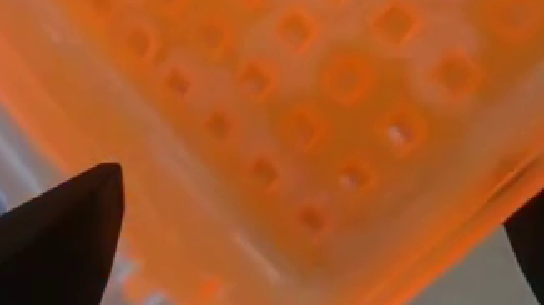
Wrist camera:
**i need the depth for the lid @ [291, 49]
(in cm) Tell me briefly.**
Somewhere near 13.5 cm.

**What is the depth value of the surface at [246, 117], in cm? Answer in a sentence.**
It's 14.3 cm away.

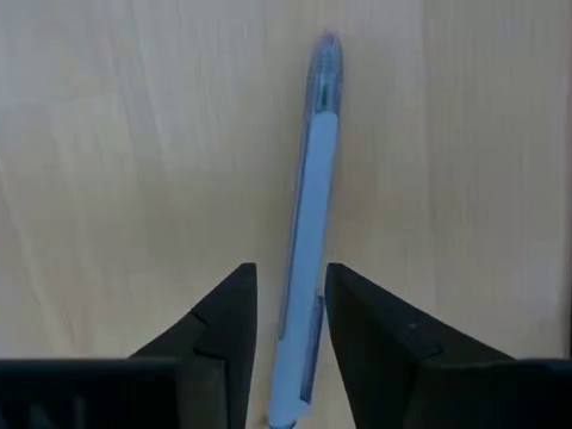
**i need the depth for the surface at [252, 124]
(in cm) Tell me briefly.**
Somewhere near 12.7 cm.

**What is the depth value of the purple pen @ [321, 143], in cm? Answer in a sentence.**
It's 12.4 cm away.

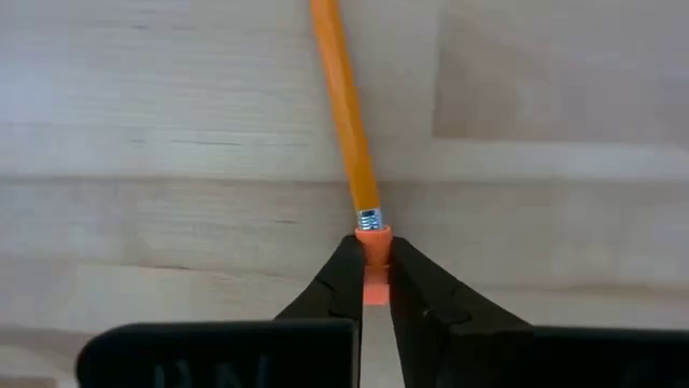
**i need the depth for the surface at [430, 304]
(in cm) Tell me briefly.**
Somewhere near 6.6 cm.

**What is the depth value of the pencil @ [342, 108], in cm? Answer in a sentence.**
It's 9.4 cm away.

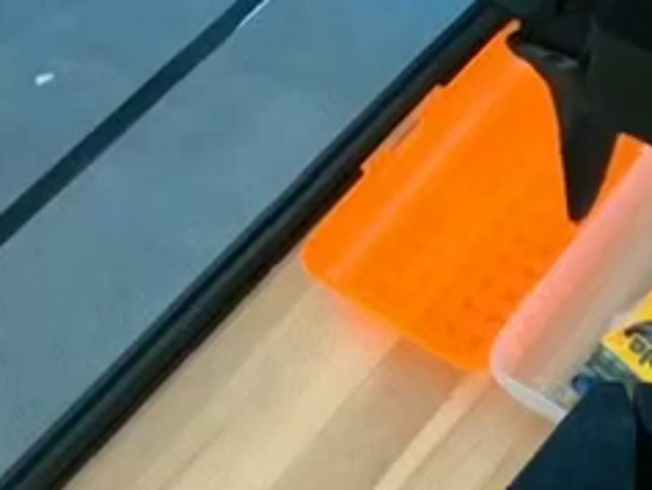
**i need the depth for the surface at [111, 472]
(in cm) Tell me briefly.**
Somewhere near 51.6 cm.

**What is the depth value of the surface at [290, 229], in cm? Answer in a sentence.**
It's 56.0 cm away.

